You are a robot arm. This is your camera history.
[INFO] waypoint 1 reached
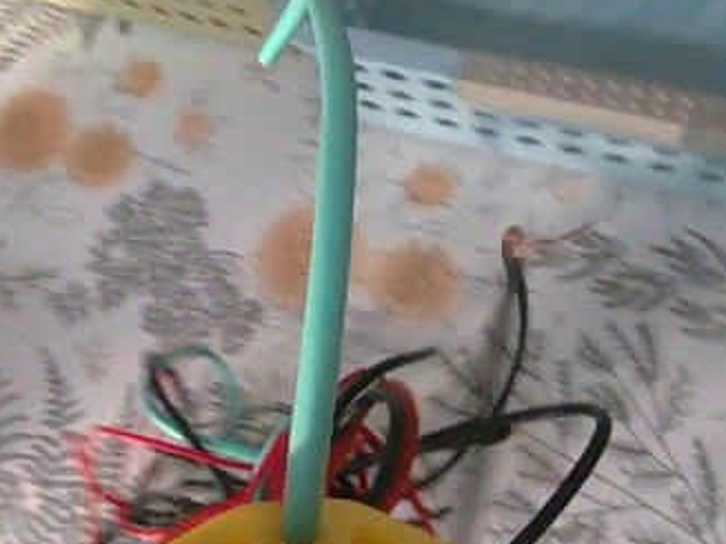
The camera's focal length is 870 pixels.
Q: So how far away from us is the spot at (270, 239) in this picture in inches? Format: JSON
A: {"result_in": 13.3}
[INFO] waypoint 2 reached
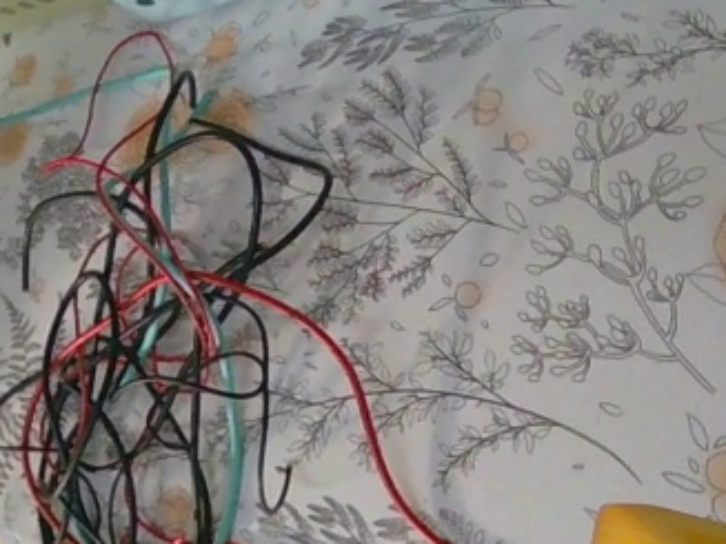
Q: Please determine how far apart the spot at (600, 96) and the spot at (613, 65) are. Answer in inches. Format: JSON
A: {"result_in": 0.4}
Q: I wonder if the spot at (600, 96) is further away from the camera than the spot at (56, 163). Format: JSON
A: {"result": false}
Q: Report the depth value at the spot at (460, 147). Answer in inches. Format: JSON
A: {"result_in": 12.2}
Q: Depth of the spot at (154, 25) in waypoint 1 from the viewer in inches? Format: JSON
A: {"result_in": 14.7}
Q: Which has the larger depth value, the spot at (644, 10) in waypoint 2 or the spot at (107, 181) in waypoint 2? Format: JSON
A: {"result": "spot at (107, 181) in waypoint 2"}
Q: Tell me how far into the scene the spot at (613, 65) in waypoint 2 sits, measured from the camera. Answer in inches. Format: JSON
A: {"result_in": 11.4}
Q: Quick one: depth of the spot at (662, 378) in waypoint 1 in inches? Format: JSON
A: {"result_in": 11.7}
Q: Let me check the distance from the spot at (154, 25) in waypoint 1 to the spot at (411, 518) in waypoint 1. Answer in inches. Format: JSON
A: {"result_in": 9.1}
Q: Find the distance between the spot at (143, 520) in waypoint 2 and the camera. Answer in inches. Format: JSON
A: {"result_in": 13.6}
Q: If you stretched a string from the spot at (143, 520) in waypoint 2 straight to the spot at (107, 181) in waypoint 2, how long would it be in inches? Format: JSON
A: {"result_in": 6.0}
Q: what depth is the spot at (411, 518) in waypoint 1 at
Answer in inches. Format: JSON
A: {"result_in": 11.8}
